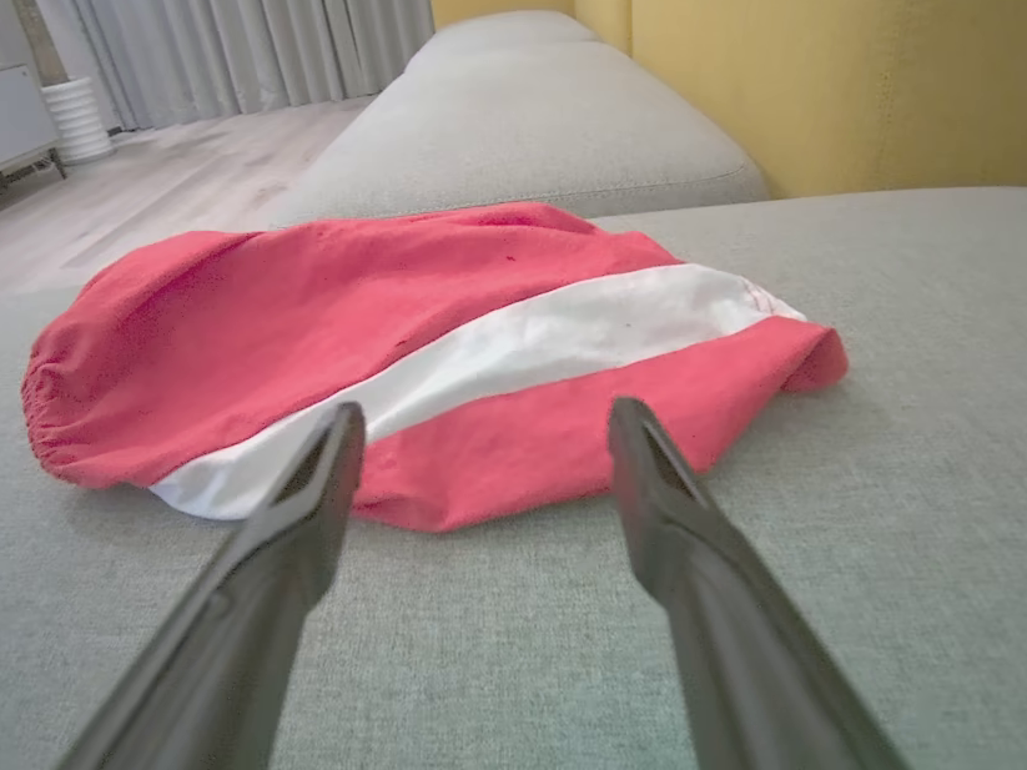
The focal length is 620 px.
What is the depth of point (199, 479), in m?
0.214
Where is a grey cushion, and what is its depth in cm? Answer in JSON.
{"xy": [1001, 503], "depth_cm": 18.6}
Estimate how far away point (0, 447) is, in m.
0.278
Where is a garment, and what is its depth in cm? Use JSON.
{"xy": [473, 318], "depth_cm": 22.8}
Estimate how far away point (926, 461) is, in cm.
20.2
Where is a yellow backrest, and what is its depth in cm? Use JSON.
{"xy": [934, 29], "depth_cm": 47.6}
